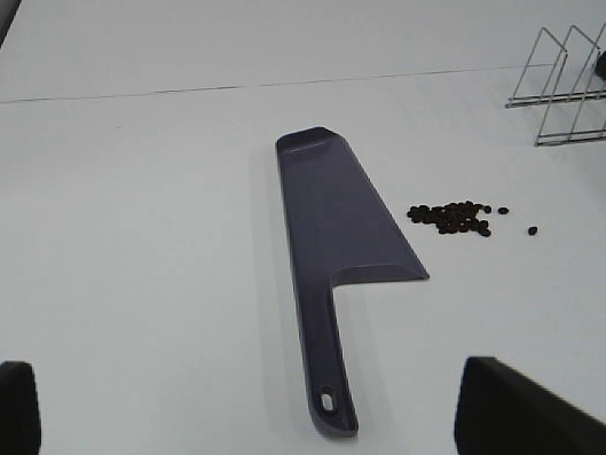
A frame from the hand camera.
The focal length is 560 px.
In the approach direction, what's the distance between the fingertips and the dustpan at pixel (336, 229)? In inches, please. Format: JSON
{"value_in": 15.5}

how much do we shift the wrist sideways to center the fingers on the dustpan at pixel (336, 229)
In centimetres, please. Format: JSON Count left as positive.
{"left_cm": -8.8}

